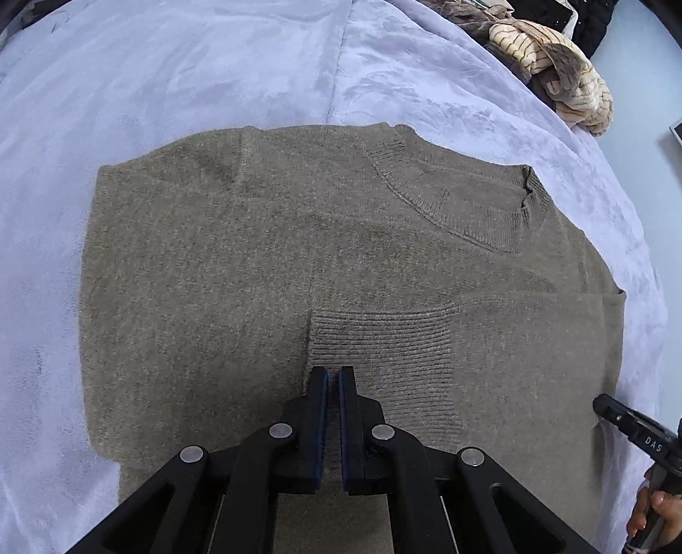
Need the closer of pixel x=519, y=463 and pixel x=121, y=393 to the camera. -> It's pixel x=121, y=393.
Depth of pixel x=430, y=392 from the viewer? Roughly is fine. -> Pixel x=430, y=392 sits about 138 mm away.
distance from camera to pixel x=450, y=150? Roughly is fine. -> Estimated at 207 mm.
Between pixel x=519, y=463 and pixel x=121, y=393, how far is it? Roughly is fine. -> It's about 247 mm.
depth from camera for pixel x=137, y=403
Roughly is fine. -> Estimated at 99 mm.
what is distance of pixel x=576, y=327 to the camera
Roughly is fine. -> Approximately 188 mm.
